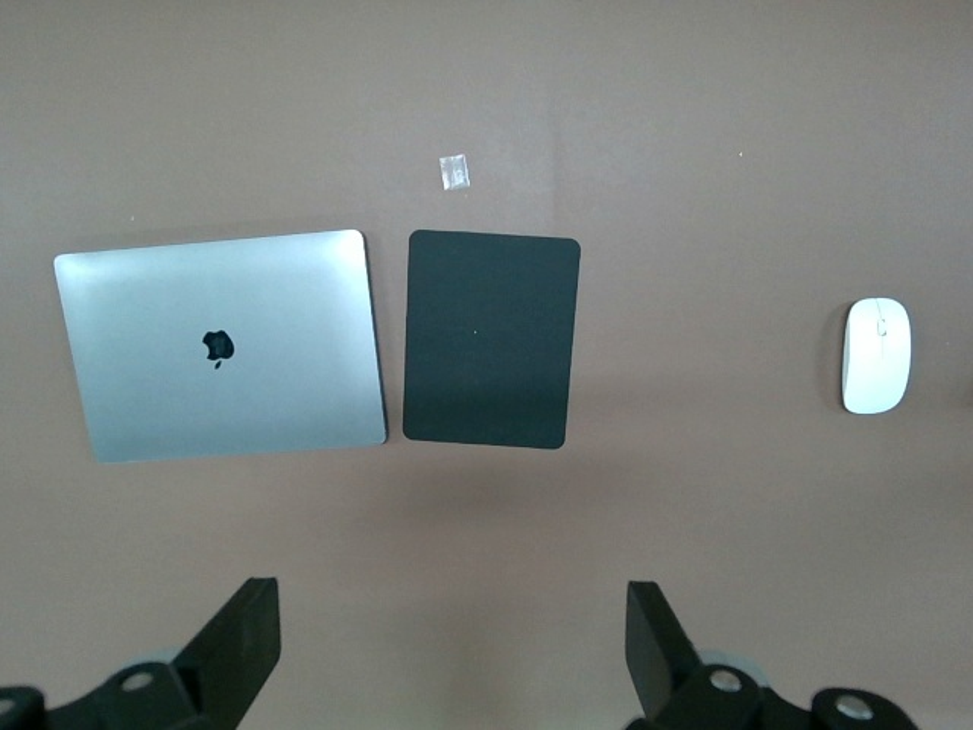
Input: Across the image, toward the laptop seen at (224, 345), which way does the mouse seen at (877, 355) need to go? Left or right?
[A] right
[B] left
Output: [B]
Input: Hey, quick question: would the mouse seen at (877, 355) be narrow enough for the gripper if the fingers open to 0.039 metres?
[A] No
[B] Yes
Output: [A]
